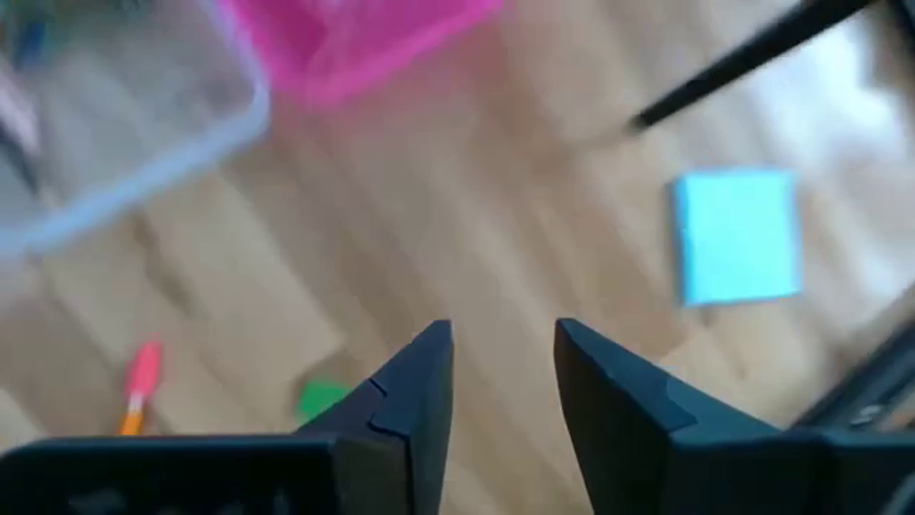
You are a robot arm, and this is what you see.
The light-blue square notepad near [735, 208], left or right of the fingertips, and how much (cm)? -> Should be 15.5 centimetres to the right.
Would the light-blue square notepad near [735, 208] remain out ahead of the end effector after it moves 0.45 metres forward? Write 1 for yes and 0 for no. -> 0
